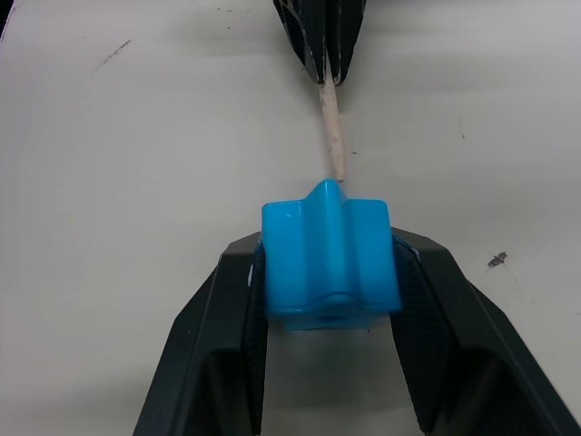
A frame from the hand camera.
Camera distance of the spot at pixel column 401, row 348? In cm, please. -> around 7.9 cm
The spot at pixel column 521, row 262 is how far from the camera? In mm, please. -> around 105 mm
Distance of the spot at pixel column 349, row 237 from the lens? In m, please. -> around 0.079 m
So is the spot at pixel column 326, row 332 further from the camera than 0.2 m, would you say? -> no
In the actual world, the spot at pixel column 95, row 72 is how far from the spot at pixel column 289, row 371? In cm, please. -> around 13.3 cm
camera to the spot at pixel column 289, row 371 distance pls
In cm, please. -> around 8.9 cm
